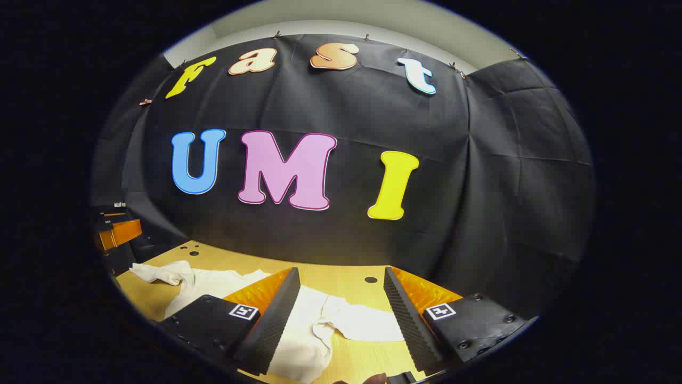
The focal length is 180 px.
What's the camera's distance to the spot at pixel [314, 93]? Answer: Around 45 cm.
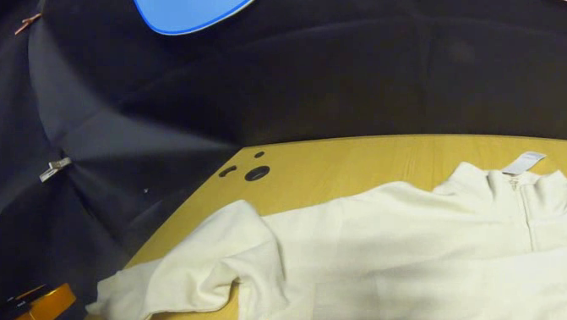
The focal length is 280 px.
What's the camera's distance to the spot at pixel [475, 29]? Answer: Around 12 cm.
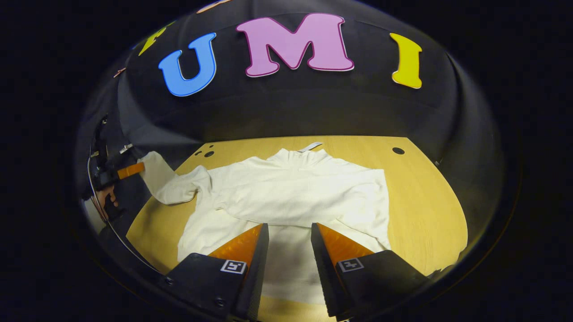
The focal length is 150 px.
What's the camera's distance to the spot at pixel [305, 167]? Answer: Around 19 cm.
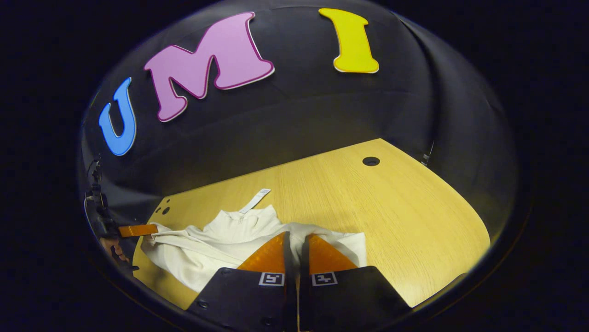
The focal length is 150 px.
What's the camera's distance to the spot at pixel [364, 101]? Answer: Around 42 cm.
